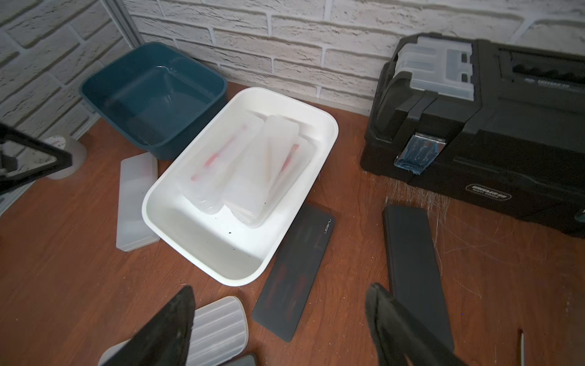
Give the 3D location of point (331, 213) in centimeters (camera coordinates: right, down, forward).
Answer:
(9.7, 6.1, 40.0)

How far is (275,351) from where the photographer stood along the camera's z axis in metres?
0.306

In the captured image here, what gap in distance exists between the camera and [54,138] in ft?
1.587

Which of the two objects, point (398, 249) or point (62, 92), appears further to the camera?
point (62, 92)

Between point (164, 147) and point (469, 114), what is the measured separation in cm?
52.3

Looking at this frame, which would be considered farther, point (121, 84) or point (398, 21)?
point (121, 84)

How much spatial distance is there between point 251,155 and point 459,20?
1.360ft

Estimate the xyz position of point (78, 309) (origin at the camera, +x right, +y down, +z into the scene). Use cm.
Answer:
(-34.9, 20.8, 35.1)

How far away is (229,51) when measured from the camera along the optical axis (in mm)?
565

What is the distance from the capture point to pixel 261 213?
37.7 cm

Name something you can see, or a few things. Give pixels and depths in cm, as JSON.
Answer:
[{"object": "black case", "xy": [297, 272], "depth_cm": 33.5}, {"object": "blue box", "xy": [158, 148], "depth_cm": 42.9}]

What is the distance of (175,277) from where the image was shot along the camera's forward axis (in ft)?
1.198

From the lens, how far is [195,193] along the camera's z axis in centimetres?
38.6

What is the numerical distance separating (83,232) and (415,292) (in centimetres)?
61.5

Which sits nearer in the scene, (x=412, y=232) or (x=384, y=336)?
(x=384, y=336)

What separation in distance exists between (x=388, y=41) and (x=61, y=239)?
749mm

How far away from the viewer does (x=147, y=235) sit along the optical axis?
14.99 inches

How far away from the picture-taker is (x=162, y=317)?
0.239ft
